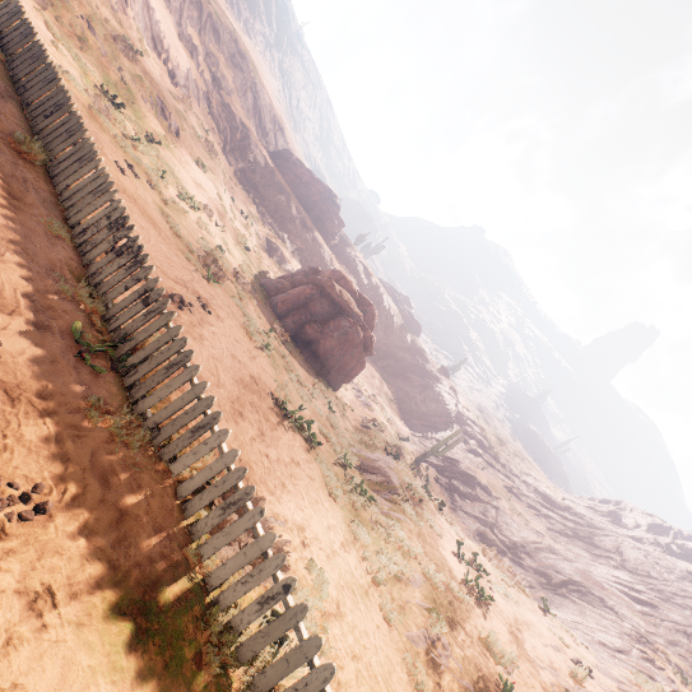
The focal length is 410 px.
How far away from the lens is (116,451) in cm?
452

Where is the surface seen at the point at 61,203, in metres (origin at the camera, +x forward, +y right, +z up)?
(7.35, -5.09, 2.58)

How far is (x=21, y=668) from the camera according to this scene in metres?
2.61

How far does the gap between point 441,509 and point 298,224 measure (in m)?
36.9

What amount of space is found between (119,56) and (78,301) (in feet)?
74.8

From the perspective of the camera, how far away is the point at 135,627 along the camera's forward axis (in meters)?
3.41

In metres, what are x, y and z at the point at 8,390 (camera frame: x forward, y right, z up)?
(3.93, -3.16, -0.41)

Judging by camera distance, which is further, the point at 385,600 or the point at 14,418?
the point at 385,600

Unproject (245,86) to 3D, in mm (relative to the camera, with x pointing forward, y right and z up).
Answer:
(48493, -12161, 31598)

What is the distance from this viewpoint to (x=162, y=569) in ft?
13.0

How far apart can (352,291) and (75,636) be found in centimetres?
2493

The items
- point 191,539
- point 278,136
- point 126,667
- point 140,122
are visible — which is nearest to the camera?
point 126,667

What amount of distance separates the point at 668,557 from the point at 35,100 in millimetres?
60991

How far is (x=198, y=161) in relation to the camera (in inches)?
1020

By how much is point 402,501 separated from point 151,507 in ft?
34.4

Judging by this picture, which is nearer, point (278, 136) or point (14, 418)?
point (14, 418)

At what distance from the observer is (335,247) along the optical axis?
190 feet

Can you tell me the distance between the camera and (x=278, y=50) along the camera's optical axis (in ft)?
236

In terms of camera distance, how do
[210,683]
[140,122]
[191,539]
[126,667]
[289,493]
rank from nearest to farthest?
[126,667]
[210,683]
[191,539]
[289,493]
[140,122]

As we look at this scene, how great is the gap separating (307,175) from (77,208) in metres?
46.3

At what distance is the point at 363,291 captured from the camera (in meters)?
56.8

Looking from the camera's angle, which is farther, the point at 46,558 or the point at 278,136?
the point at 278,136

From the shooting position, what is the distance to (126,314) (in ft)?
19.7
